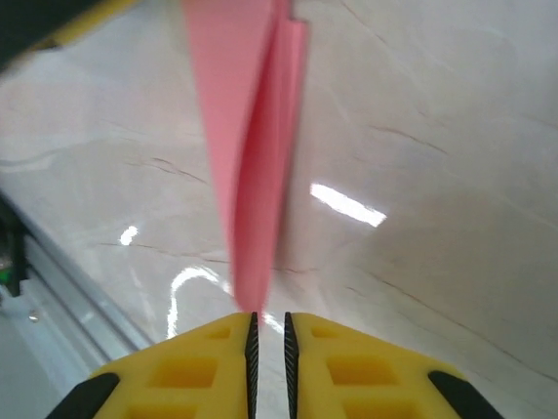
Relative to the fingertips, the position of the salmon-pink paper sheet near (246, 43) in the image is higher.
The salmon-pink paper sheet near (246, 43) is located 83 millimetres from the end effector's fingertips.
